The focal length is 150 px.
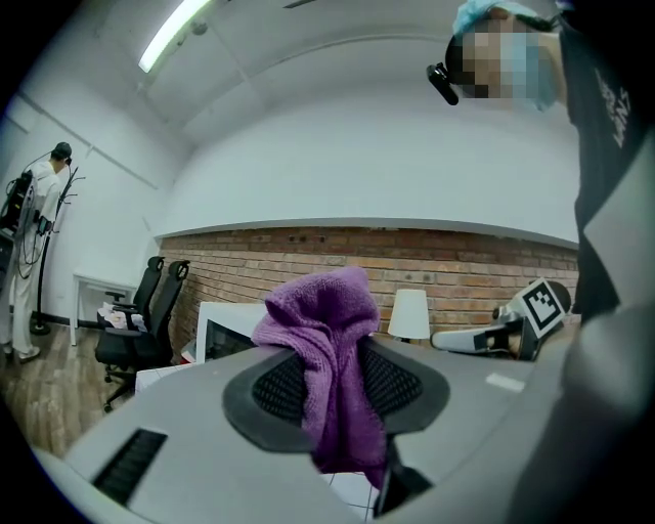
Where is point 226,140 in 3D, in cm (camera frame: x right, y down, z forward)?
(-126.5, -147.0, 140.7)

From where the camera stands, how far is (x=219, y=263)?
41.17 inches

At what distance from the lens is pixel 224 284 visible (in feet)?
3.207

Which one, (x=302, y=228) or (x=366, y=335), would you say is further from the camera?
(x=302, y=228)

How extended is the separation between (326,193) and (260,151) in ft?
2.772

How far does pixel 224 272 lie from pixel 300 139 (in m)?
1.125

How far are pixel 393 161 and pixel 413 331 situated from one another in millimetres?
807

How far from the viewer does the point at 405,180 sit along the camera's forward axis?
656mm

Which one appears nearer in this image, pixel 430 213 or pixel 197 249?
pixel 430 213

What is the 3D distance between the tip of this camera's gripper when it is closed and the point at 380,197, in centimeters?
69.6

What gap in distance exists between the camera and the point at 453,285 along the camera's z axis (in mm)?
608

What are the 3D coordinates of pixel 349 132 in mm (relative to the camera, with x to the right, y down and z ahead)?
(130, -849, 852)

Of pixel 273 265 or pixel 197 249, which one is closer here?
pixel 273 265

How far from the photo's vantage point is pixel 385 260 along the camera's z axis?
730mm

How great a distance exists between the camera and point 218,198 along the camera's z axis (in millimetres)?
1055

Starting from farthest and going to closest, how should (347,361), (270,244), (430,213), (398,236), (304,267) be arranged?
(270,244), (304,267), (398,236), (430,213), (347,361)

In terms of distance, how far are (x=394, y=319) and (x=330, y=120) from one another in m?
1.384

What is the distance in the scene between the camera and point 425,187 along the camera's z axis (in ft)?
2.037

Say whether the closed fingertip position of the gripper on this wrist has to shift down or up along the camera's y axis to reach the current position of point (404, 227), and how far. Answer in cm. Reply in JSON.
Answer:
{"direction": "up", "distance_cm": 20.9}

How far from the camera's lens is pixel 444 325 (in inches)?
22.62

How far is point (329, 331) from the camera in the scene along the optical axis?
0.318 ft

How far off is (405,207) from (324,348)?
0.695 meters

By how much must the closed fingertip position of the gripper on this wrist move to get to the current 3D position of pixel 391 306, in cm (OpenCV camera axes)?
(27.4, 15.9, 55.7)

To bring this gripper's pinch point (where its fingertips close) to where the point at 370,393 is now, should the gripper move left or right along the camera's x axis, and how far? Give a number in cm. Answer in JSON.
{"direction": "right", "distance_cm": 2.0}

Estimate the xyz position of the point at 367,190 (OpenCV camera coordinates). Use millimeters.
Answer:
(182, -334, 695)

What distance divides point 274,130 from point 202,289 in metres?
1.513

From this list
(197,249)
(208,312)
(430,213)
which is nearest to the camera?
(208,312)
